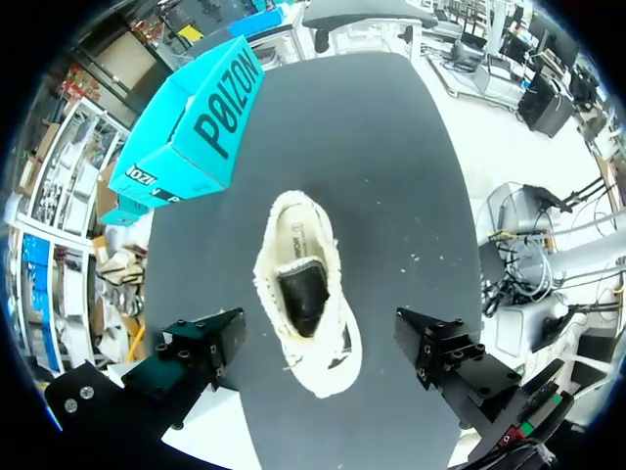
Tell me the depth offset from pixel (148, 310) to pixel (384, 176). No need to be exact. -59mm.
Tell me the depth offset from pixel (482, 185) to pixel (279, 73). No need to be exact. -483mm.
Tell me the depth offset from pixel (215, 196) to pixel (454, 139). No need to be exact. 645mm.
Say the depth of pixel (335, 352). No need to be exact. 194mm.
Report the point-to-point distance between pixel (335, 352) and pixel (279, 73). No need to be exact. 625mm.
